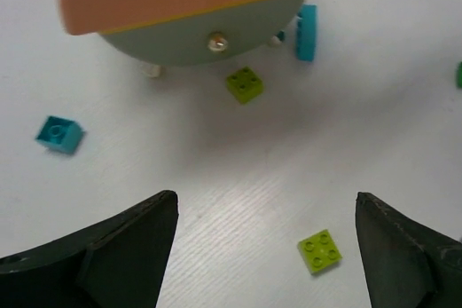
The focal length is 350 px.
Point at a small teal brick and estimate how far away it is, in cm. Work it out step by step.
Position in the image: (59, 134)
Opposite edges: (53, 149), (67, 120)
Size in pixels = √((67 − 53)² + (149 − 120)²) = 32 px
True size ≈ 3.5 cm
Distance = focal length × true size / size in pixels = 350 × 3.5 / 32 = 38.3 cm
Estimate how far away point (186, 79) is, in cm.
42.4
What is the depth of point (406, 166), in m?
0.388
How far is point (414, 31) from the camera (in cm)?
46.6
